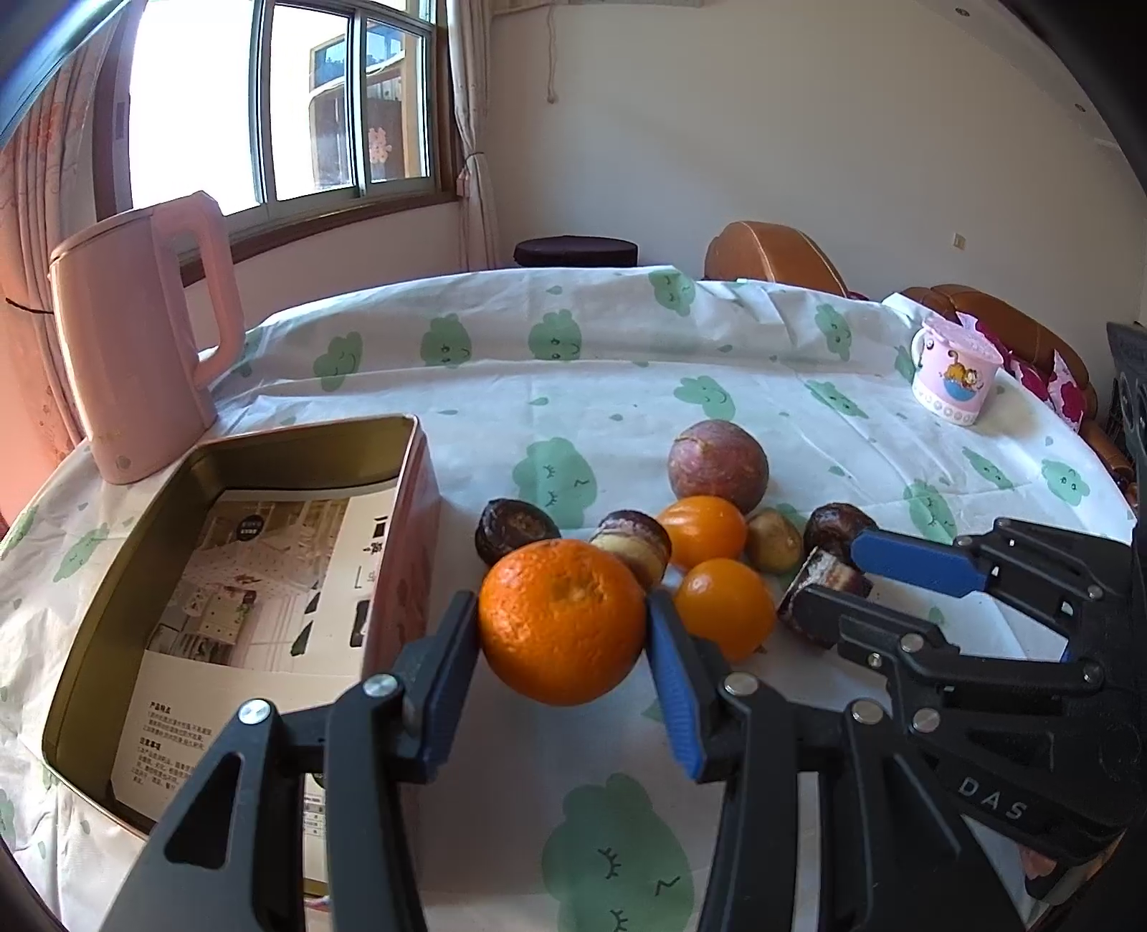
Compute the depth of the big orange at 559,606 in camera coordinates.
About 10.1 cm.
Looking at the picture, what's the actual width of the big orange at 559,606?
About 4.1 cm.
